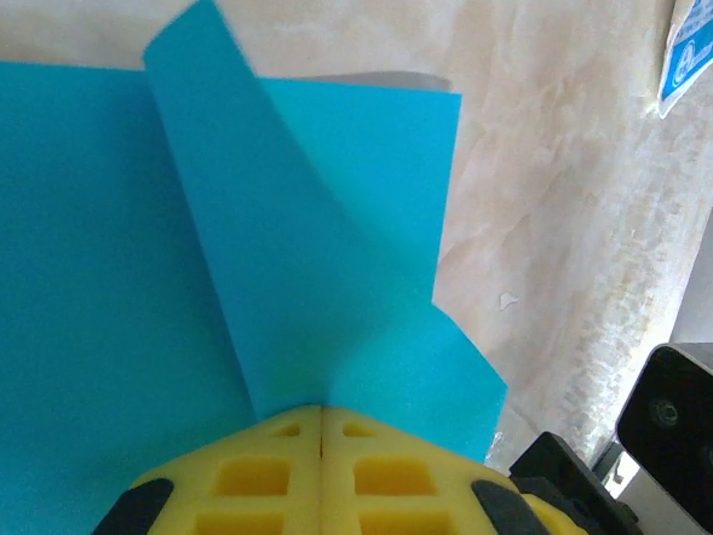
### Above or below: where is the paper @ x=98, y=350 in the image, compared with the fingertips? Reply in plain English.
The paper @ x=98, y=350 appears above the fingertips in the image.

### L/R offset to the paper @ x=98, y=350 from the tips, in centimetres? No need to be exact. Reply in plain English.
The lateral move that lines the hand up with the paper @ x=98, y=350 is 3 cm to the left.

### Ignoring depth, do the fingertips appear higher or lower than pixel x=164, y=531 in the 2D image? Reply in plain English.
In the 2D image, the fingertips appear higher than pixel x=164, y=531.

